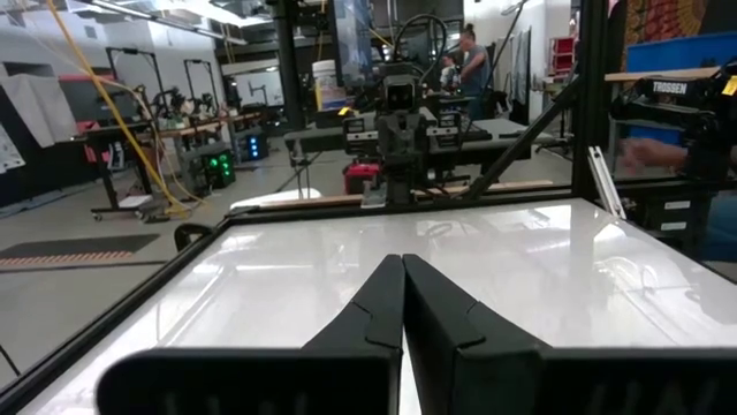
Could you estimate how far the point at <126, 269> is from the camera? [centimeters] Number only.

269.4

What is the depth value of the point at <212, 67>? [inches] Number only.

191.5

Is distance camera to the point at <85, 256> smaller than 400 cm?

Yes

